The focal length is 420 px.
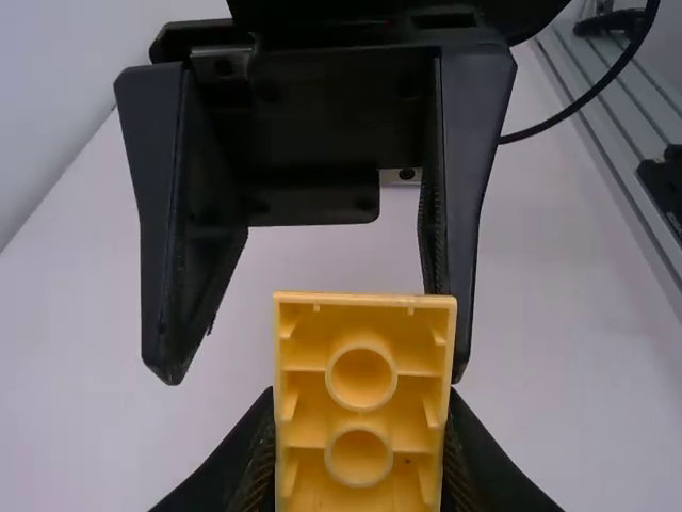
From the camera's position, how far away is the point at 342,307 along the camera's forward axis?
7.2cm

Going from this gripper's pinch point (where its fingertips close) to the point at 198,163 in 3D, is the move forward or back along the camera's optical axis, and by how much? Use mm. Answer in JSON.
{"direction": "forward", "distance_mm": 18}

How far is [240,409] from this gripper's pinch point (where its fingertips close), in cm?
25.7

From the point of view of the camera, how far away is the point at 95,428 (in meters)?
0.315

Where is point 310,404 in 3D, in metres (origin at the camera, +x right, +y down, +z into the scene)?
(-0.007, 0.027, 0.077)

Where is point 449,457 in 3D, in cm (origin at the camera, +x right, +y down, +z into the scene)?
(1.6, 3.3, 6.9)

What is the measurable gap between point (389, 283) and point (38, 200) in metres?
0.463

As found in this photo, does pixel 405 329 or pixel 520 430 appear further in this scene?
pixel 520 430

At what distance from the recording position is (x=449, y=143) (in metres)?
0.099

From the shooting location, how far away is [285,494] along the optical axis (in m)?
0.080

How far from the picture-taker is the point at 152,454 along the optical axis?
30.2cm

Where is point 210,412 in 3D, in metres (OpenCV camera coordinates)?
(-0.108, 0.118, 0.321)

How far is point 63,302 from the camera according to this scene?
1.297ft

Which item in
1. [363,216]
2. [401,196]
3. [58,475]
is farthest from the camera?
[401,196]

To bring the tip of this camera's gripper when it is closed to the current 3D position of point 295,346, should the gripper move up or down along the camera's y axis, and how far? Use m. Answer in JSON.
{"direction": "up", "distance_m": 0.019}

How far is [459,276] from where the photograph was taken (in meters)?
0.090

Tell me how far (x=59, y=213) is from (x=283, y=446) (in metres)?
0.527

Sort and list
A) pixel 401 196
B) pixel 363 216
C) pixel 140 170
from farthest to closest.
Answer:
pixel 401 196 → pixel 363 216 → pixel 140 170

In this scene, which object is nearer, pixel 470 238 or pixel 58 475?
pixel 470 238

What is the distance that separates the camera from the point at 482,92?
10.2cm

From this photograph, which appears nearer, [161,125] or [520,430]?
[161,125]

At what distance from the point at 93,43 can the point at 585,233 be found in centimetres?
72.1

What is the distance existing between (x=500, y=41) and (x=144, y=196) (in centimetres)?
9.9

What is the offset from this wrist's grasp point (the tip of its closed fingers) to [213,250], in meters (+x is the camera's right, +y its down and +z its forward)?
(-0.040, -0.037, 0.026)

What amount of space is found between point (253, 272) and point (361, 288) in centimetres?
10.9

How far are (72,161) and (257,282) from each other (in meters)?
0.387

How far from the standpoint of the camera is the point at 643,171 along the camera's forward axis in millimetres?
436
